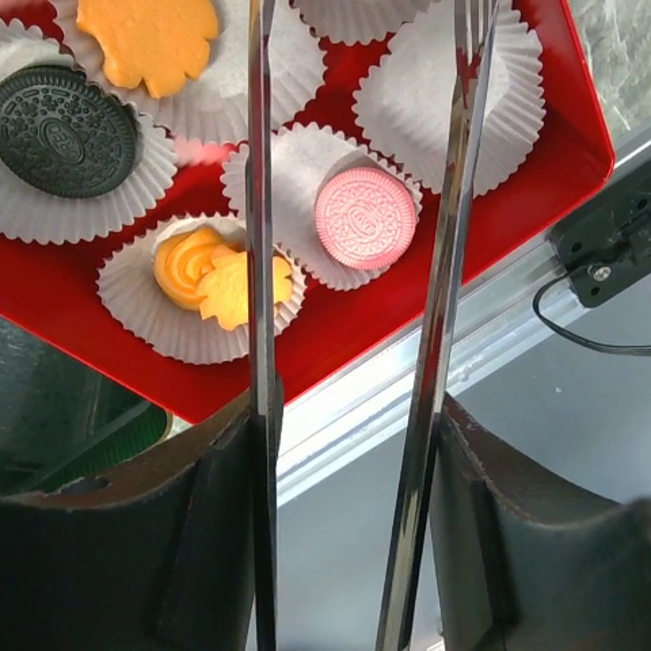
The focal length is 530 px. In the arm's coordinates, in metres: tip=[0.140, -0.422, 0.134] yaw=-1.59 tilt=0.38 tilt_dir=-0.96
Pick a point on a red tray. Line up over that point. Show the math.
Red tray: pixel (37, 285)
Where the gripper would land: (352, 391)
Gap right in the image ≈ -0.096 m
Gap up in the image ≈ 0.001 m
Image right, in the arm's axes = (cos(yaw), sin(yaw)) = (cos(-1.59), sin(-1.59)) = (-0.019, -1.000)
Image up, in the arm's axes = (-sin(yaw), cos(yaw)) = (1.000, -0.019)
Move = gap right × image right + gap up × image up = -0.096 × (-0.019, -1.000) + 0.001 × (1.000, -0.019) = (0.003, 0.096) m
New position = tip + move = (0.140, -0.422) + (0.003, 0.096) = (0.143, -0.326) m
Distance to move = √(0.003² + 0.096²) = 0.096 m
Lined up to begin with (within 0.02 m)? 0.096 ≥ 0.02, so no
